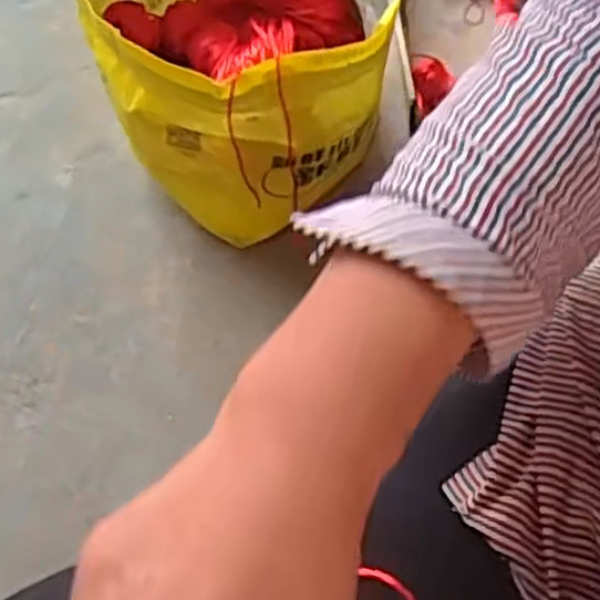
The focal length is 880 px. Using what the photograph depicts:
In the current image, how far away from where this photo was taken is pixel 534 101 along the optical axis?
0.304 metres

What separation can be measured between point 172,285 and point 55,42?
287 mm

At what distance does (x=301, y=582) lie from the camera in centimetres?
27.7

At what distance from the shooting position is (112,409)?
0.774 m

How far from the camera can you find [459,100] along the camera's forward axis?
1.049 ft

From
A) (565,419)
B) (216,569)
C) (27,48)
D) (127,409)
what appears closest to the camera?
(216,569)

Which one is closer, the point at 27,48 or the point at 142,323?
the point at 142,323

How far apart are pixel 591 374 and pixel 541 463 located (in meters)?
0.045

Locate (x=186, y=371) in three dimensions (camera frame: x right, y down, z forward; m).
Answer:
(-0.098, 0.061, 0.764)

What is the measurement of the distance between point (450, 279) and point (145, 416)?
51.9 cm

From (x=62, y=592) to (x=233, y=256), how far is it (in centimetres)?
32.9

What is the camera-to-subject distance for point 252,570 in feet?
0.903

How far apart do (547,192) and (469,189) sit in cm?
2.7

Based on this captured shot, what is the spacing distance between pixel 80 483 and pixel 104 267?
19.5cm

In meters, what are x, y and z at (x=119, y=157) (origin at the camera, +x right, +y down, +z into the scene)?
(-0.177, -0.140, 0.847)

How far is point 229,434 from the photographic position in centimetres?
29.4

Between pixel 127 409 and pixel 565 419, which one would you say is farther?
pixel 127 409

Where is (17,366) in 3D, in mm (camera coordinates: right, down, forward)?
(-258, 60, 804)

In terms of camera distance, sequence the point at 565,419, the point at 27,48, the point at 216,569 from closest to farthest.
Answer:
the point at 216,569, the point at 565,419, the point at 27,48

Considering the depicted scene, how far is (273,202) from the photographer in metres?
0.752

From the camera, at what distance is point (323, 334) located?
0.964ft

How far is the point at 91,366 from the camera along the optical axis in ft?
2.595

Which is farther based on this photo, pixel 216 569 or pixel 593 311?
pixel 593 311
